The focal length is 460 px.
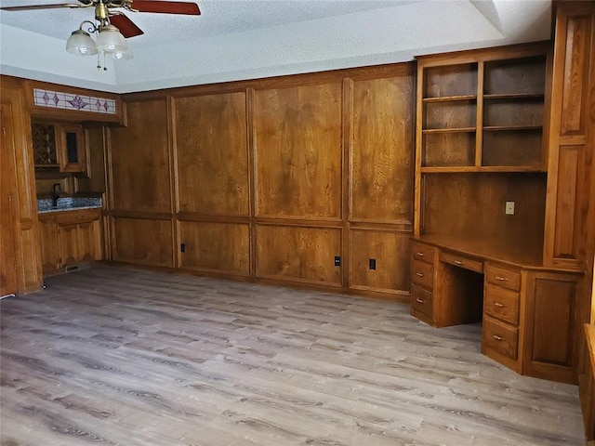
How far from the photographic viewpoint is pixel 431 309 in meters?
4.16

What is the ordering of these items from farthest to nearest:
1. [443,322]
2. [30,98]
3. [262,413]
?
1. [30,98]
2. [443,322]
3. [262,413]

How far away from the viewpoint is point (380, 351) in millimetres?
3604

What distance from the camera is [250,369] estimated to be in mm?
3326

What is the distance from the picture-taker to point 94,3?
2.81 m

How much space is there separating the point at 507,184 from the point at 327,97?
2.09 m

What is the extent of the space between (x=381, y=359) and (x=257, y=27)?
3.41 m

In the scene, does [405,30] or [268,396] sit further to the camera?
[405,30]

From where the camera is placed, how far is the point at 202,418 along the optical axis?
2.69 meters

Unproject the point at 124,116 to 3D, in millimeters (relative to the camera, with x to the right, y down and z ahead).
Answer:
(-2478, -1521, 6570)

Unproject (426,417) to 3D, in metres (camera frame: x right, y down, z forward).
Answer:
(0.74, 1.13, 2.66)

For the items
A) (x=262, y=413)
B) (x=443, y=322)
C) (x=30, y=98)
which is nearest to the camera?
(x=262, y=413)

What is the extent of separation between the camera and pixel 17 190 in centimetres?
531

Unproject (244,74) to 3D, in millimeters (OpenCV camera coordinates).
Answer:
(-604, -1705, 5285)

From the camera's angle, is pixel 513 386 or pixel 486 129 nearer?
pixel 513 386

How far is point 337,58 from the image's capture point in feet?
15.1

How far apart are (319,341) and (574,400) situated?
71.9 inches

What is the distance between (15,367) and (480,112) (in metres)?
4.31

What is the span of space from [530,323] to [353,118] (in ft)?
9.15

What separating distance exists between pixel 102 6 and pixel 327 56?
2363 mm

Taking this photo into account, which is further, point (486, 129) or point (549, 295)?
point (486, 129)

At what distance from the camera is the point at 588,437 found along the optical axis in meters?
2.39

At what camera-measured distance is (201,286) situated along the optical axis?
18.7 ft
